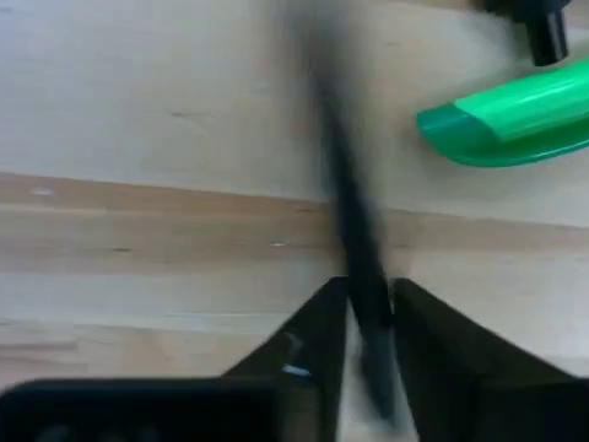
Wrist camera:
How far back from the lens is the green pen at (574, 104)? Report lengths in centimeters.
The depth is 7.1 cm.
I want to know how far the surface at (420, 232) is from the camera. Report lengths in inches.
That's 3.7 in.
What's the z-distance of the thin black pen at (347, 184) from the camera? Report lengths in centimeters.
Looks like 8.6 cm.
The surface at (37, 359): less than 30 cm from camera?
yes
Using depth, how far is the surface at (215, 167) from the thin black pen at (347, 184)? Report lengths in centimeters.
The distance is about 2.9 cm.
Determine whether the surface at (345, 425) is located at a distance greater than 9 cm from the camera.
yes
